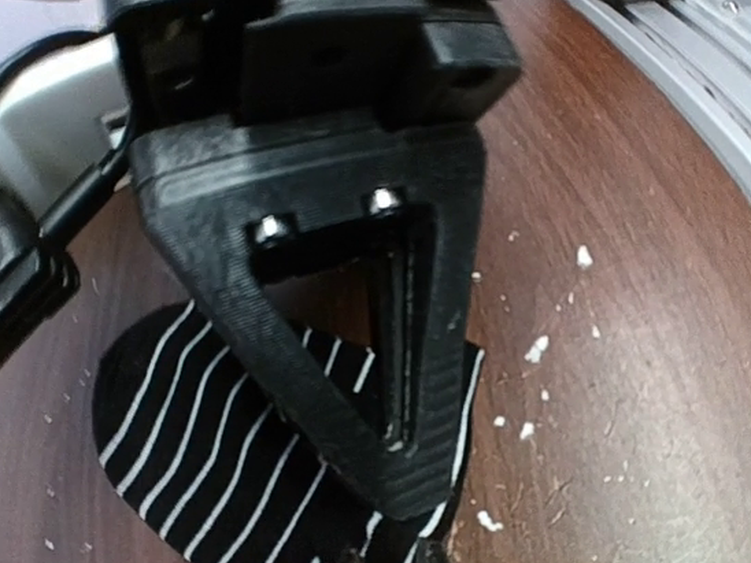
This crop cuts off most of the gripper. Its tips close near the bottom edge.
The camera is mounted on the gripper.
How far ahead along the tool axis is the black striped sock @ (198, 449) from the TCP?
1.4 in

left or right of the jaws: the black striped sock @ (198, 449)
Left

